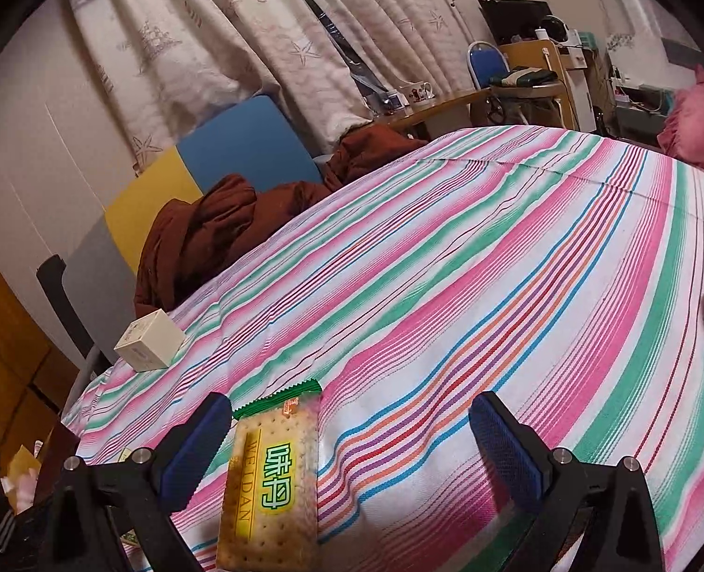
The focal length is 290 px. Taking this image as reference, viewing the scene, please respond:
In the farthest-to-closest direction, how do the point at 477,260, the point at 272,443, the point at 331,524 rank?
1. the point at 477,260
2. the point at 272,443
3. the point at 331,524

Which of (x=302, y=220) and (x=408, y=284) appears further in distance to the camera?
(x=302, y=220)

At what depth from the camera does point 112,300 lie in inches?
30.99

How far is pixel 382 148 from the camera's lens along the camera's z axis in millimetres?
456

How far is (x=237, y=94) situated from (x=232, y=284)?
930 mm

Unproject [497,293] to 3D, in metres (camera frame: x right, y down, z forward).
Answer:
(0.081, 0.003, 0.147)

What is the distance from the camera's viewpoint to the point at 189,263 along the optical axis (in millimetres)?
369

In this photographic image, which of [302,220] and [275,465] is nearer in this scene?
[275,465]

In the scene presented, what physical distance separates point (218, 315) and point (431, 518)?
0.295m

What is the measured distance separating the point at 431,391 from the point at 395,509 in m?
0.055

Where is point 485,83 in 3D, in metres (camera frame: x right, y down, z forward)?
(0.729, -1.137, 1.176)

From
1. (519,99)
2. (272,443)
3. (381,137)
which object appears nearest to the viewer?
(272,443)

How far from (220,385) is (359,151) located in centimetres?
44.1

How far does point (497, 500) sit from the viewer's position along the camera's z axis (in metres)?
0.069

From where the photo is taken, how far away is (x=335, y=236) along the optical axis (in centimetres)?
31.4

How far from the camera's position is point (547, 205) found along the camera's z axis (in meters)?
0.188

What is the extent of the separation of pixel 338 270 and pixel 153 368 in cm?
25.7

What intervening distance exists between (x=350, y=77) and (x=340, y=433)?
1174mm

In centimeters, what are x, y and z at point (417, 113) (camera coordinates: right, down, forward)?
(20.3, -54.4, 77.1)

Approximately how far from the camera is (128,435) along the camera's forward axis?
0.199 metres

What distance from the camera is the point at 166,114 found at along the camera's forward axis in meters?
0.787

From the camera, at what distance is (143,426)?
0.660 ft

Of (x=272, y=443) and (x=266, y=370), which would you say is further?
(x=266, y=370)
